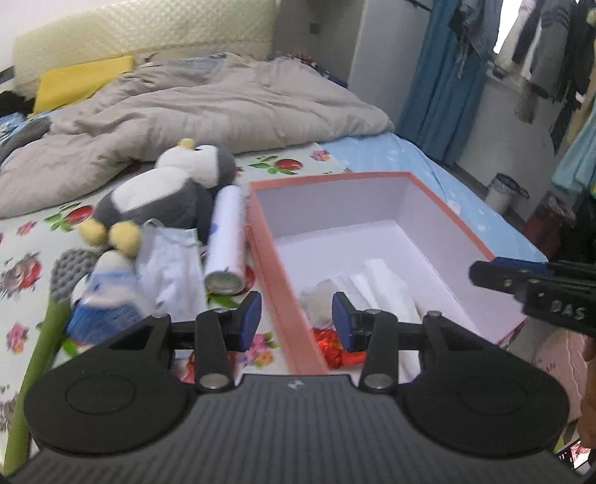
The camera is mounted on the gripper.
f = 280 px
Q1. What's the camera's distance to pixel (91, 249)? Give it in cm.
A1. 38.5 centimeters.

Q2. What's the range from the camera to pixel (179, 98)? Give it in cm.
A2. 69.4 centimeters.

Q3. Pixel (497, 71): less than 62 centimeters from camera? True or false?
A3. False.

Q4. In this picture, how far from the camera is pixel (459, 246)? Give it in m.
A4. 0.402 meters.

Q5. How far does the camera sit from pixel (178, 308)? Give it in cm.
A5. 31.4 centimeters.

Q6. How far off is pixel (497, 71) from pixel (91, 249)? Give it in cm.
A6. 192.4 centimeters.

